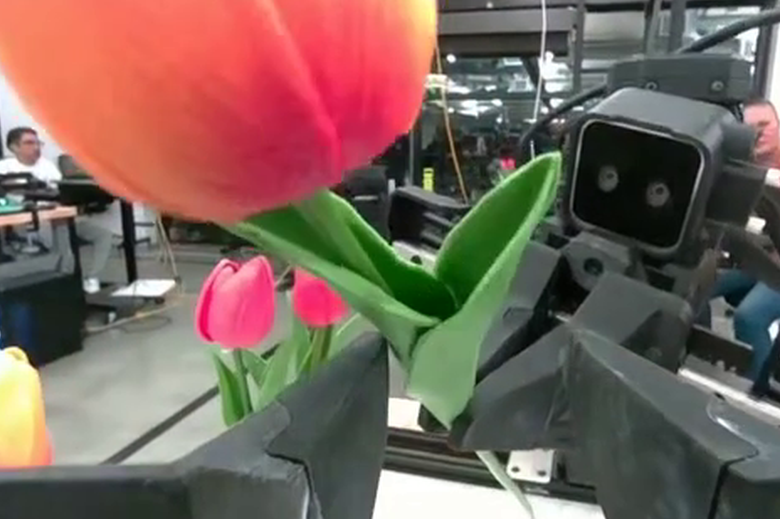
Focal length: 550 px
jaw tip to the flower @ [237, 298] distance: 16.3 cm
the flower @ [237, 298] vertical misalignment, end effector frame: down: 4.2 cm
